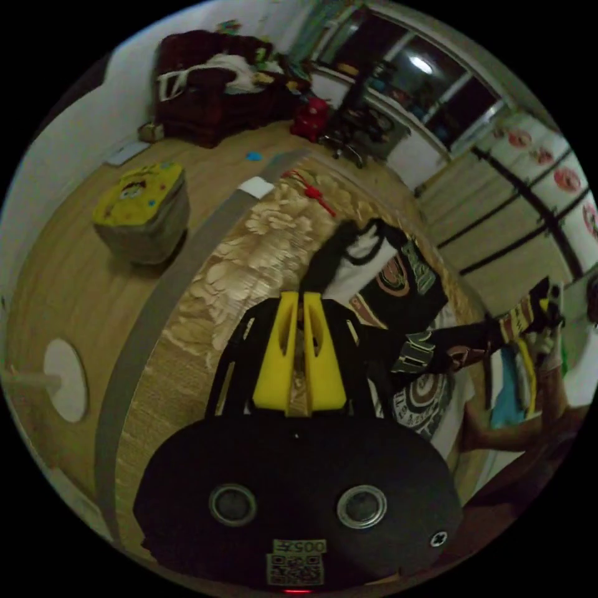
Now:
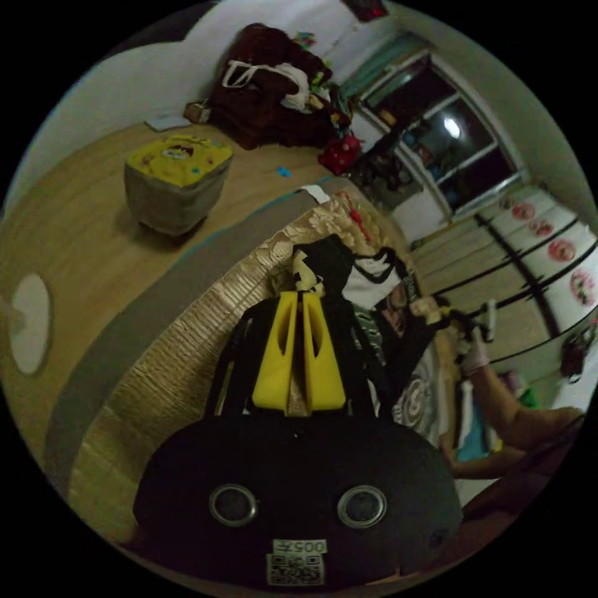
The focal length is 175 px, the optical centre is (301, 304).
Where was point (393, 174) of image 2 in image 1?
[371, 124]
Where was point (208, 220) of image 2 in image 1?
[189, 233]
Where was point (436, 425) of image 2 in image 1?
[458, 393]
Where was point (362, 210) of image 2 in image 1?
[324, 181]
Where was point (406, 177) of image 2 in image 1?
[386, 124]
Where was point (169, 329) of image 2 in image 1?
[143, 377]
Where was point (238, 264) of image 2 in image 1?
[178, 306]
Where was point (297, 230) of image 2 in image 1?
[230, 244]
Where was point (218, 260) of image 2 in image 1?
[161, 309]
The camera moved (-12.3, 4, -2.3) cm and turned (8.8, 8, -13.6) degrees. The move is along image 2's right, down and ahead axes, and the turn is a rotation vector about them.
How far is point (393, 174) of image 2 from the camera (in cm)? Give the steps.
Same point in image 1: (371, 124)
Lens distortion: too large to triangulate
Depth ≈ 151.8 cm
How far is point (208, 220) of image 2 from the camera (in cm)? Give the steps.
Same point in image 1: (189, 233)
Lens distortion: too large to triangulate
Depth ≈ 76.2 cm
